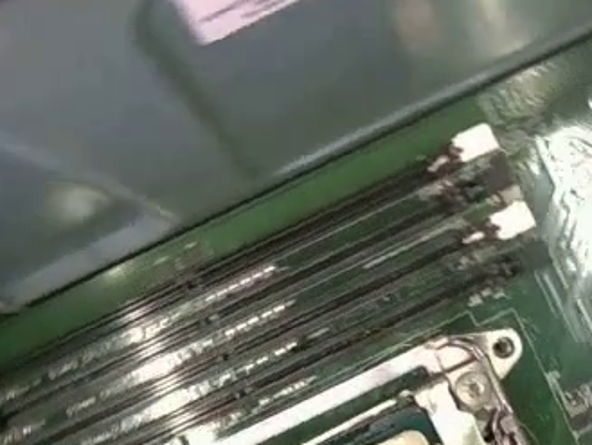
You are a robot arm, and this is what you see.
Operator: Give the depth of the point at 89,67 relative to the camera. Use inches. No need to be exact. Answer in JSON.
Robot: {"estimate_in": 3}
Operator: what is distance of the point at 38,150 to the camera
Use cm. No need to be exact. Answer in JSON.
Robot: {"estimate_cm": 10}
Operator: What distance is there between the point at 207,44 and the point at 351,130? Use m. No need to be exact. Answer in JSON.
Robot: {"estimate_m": 0.09}
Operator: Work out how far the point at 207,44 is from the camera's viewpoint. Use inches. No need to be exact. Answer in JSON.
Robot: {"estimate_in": 4}
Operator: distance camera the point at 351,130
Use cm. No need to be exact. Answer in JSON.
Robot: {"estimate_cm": 18}
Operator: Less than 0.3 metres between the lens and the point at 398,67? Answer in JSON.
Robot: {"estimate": true}
